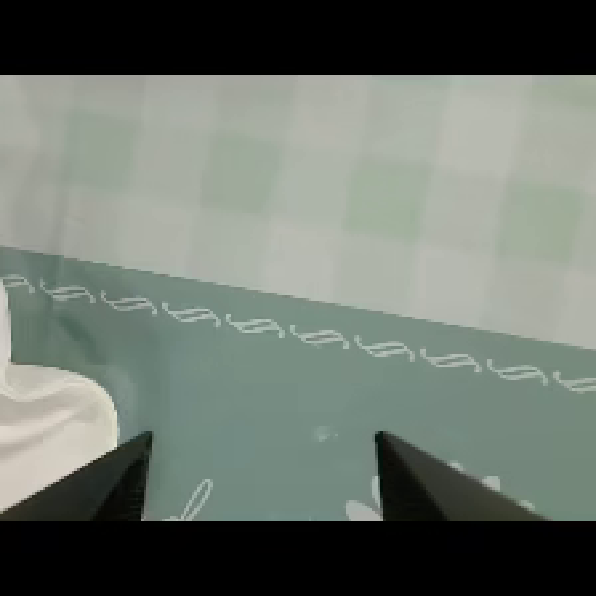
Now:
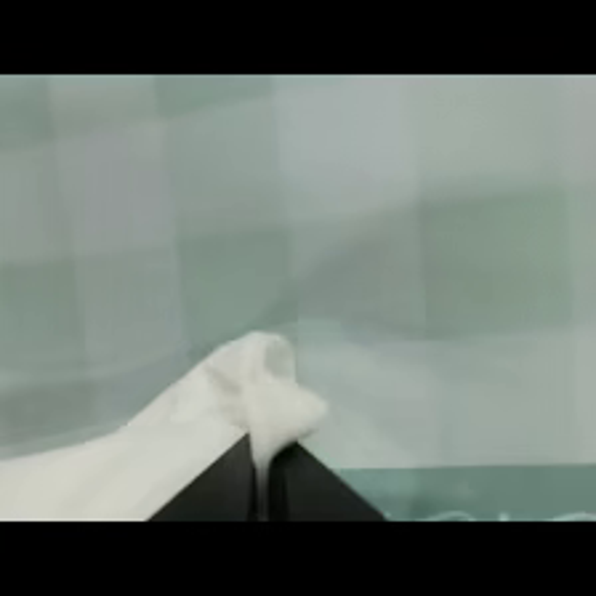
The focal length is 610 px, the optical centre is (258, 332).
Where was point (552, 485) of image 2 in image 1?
[376, 318]
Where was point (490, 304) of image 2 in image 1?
[371, 215]
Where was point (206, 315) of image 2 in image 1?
[211, 181]
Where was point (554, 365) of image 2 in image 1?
[394, 255]
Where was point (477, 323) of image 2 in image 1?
[362, 224]
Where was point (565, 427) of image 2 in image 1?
[391, 288]
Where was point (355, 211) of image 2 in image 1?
[315, 146]
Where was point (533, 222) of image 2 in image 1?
[403, 178]
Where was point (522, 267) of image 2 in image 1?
[392, 200]
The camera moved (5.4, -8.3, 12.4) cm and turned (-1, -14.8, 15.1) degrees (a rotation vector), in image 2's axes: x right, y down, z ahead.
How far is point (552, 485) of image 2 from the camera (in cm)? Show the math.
In image 1: (376, 318)
Lens distortion: small
Corrected for the turn = (376, 318) rotated by (1, 14.8, -15.1) degrees = (540, 251)
Disparity in y = 251 − 485 = -234 px
Pixels from centre = 251 − 332 = -81 px
Depth = (focal length × move down − pixels from centre × move ahead) ÷ disparity = (610 × (-8.3) − (-81) × 12.4) ÷ (-234) = (-5063 − (-1004.4)) ÷ (-234) = -4058.6 ÷ (-234) = 17.3 cm
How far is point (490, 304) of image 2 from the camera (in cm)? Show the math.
In image 1: (371, 215)
Lens distortion: small
Corrected for the turn = (371, 215) rotated by (1, 14.8, -15.1) degrees = (505, 145)
Disparity in y = 145 − 304 = -159 px
Pixels from centre = 145 − 332 = -187 px
Depth = (focal length × move down − pixels from centre × move ahead) ÷ disparity = (610 × (-8.3) − (-187) × 12.4) ÷ (-159) = (-5063 − (-2318.8)) ÷ (-159) = -2744.2 ÷ (-159) = 17.3 cm
